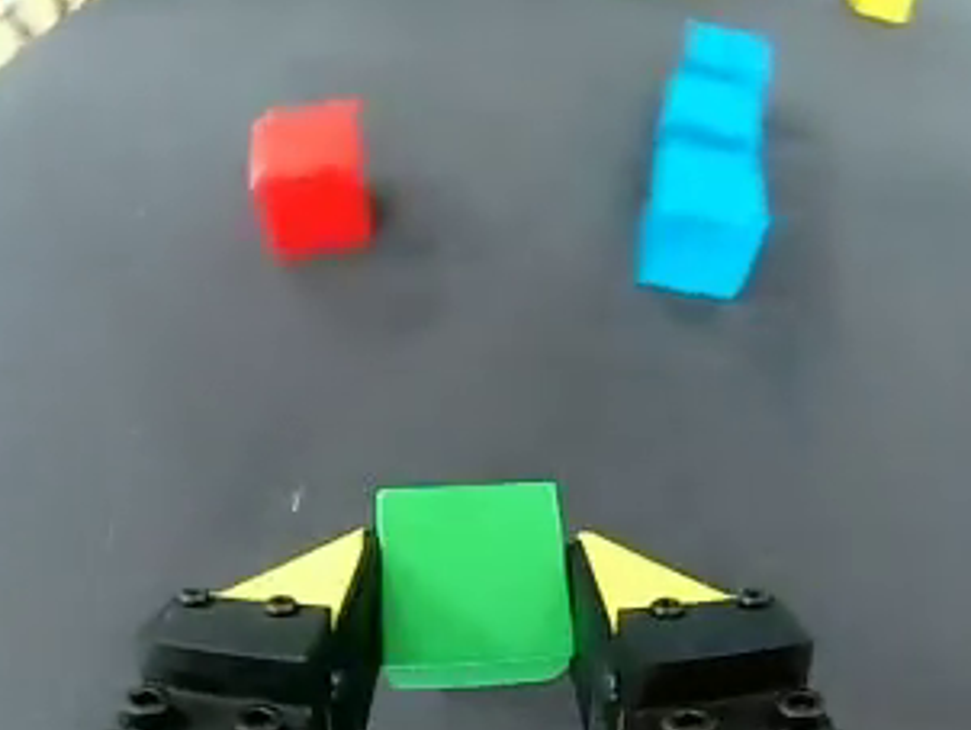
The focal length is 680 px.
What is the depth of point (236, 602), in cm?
7.2
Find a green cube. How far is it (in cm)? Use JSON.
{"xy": [474, 599], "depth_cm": 9.6}
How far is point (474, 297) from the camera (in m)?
0.187
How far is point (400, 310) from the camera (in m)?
0.183
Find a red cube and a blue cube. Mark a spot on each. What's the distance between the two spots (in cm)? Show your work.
Red cube: pixel (310, 191), depth ≈ 17.8 cm
Blue cube: pixel (712, 213), depth ≈ 17.2 cm
Gap across the image ≈ 10.7 cm
Depth gap = 17.8 − 17.2 = 0.6 cm
Total distance = √(gap across the image² + depth gap²) = √(10.7² + 0.6²) = 10.7 cm
